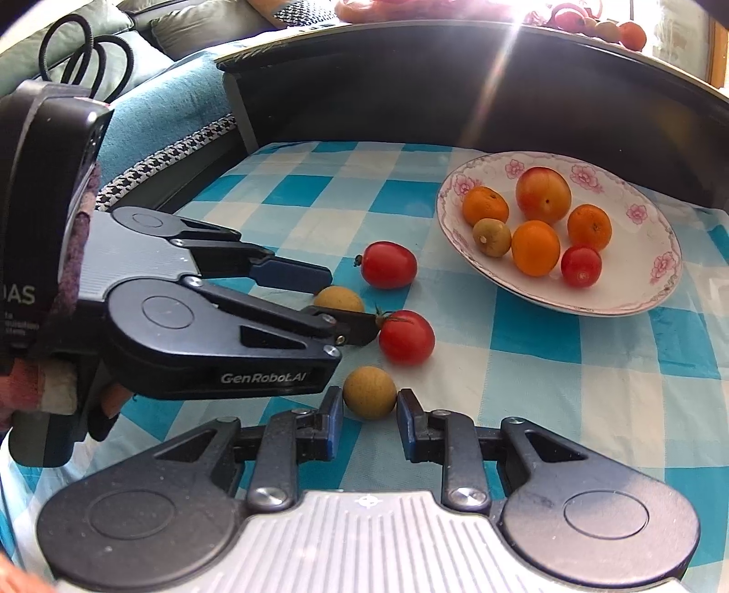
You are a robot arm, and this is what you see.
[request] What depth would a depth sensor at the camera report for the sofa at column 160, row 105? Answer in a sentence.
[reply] Judging by eye, the sofa at column 160, row 105 is 319 mm from the camera.
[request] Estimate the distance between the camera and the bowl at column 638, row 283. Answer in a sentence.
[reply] The z-distance from the camera to the bowl at column 638, row 283 is 170 mm.
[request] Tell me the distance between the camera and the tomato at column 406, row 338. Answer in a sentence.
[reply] The depth of the tomato at column 406, row 338 is 174 mm.
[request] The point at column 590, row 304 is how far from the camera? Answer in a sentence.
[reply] Seen from the camera, the point at column 590, row 304 lies at a depth of 174 mm.
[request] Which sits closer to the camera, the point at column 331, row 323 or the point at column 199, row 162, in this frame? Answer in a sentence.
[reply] Between the point at column 331, row 323 and the point at column 199, row 162, the one that comes first in depth is the point at column 331, row 323.
